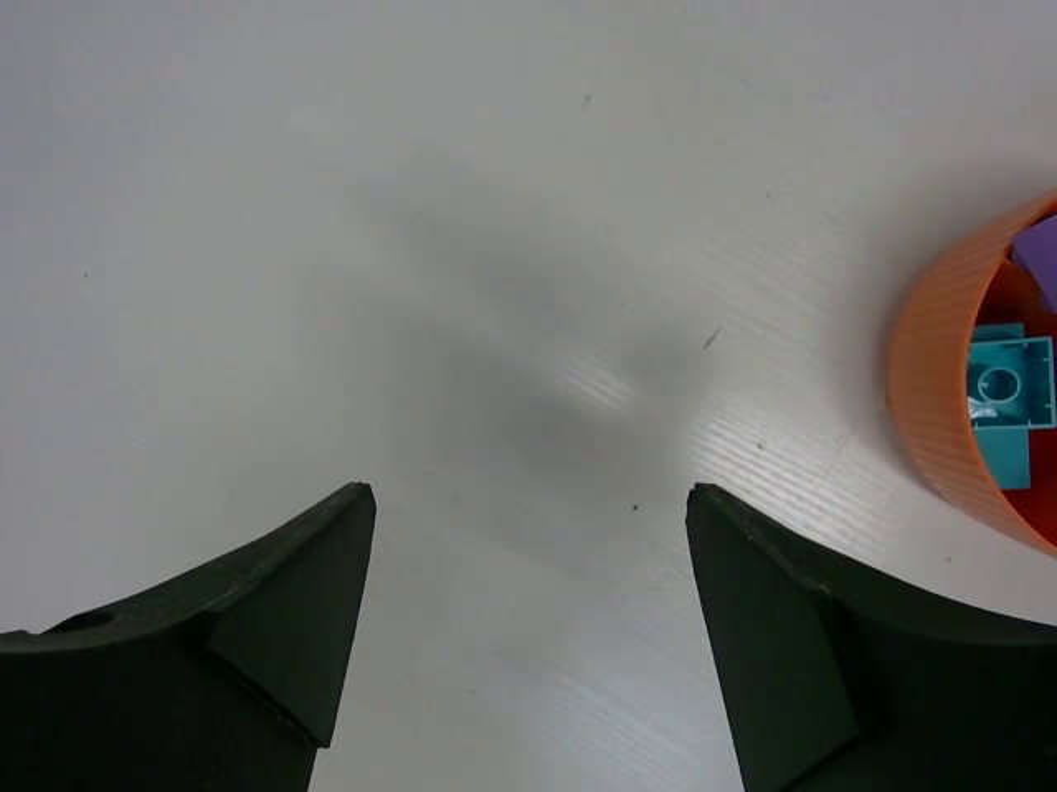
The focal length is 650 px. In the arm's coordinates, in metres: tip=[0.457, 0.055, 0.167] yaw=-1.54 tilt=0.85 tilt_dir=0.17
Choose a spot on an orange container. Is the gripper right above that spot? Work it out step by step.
Orange container: at (970, 287)
Where the gripper would land: (589, 440)
Error right in the image ≈ 0.138 m
Error up in the image ≈ 0.059 m
Image right, in the arm's axes = (cos(yaw), sin(yaw)) = (cos(-1.54), sin(-1.54)) = (0.031, -1.000)
Image up, in the arm's axes = (-sin(yaw), cos(yaw)) = (1.000, 0.031)
Move = error right × image right + error up × image up = 0.138 × (0.031, -1.000) + 0.059 × (1.000, 0.031) = (0.063, -0.136) m
Goal = tip + move = (0.457, 0.055) + (0.063, -0.136) = (0.520, -0.081) m
Length of the move = √(0.063² + (-0.136)²) = 0.150 m
Lined up (within 0.02 m)? 0.150 ≥ 0.02, so no
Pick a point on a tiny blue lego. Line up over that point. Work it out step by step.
Tiny blue lego: at (1011, 367)
Where the gripper would land: (589, 440)
Error right in the image ≈ 0.158 m
Error up in the image ≈ 0.032 m
Image right, in the arm's axes = (cos(yaw), sin(yaw)) = (cos(-1.54), sin(-1.54)) = (0.031, -1.000)
Image up, in the arm's axes = (-sin(yaw), cos(yaw)) = (1.000, 0.031)
Move = error right × image right + error up × image up = 0.158 × (0.031, -1.000) + 0.032 × (1.000, 0.031) = (0.037, -0.157) m
Goal = tip + move = (0.457, 0.055) + (0.037, -0.157) = (0.494, -0.102) m
Length of the move = √(0.037² + (-0.157)²) = 0.161 m
Already lined up (within 0.02 m)? 0.161 ≥ 0.02, so no
